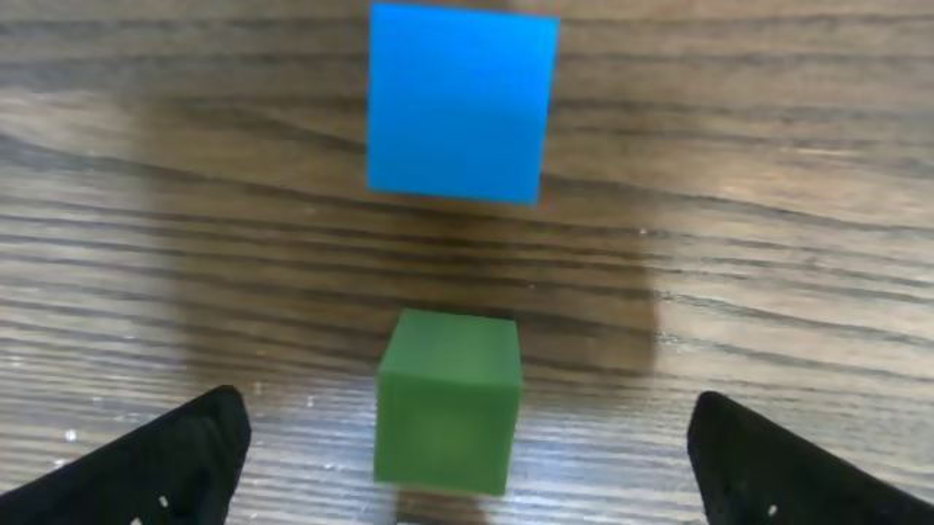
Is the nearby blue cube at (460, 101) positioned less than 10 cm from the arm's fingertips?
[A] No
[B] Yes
[B] Yes
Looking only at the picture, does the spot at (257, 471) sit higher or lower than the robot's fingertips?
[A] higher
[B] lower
[B] lower
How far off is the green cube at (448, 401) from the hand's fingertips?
1.3 cm
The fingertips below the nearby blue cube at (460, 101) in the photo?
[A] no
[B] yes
[B] yes
